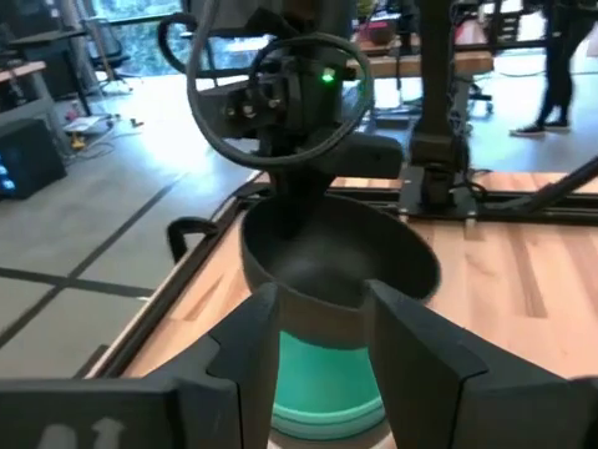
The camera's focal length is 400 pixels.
Q: How far apart are the surface at x=122, y=205 and the surface at x=322, y=240 in real space, point to point (meters)? Answer in JSON.
A: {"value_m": 2.85}
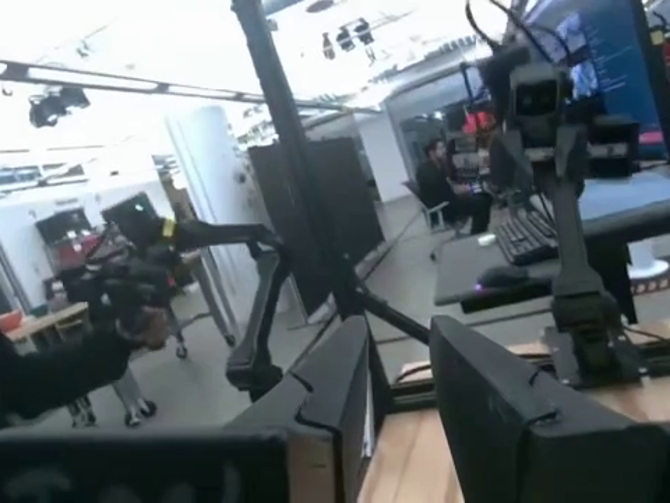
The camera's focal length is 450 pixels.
Q: How far apart are the surface at x=184, y=166 and the surface at x=589, y=73 in real space, point to point (meters)? Answer in JSON.
A: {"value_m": 3.73}
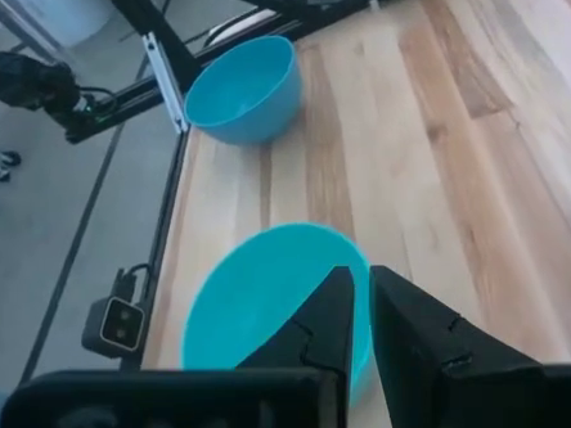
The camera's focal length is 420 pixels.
Q: How far apart are the surface at x=23, y=234 and the surface at x=444, y=117 in real space, point to point (meters)? Answer in JSON.
A: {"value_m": 2.78}
